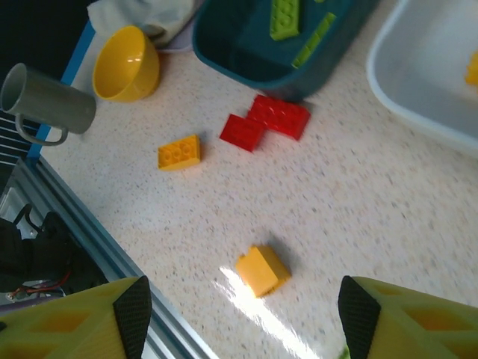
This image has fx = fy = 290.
Input: Edge to edge, how wide is the yellow-orange lego, in centimetres? Just the number.
Output: 4.1
Input: How far is the white tray from me, looking through this camera, in centimetres? Just the number.
Output: 25.2
Input: what is distance between the white tray at pixel (426, 97) and the yellow-orange lego at pixel (262, 271)
Report lengths in centimetres. Just the number.
Output: 21.1
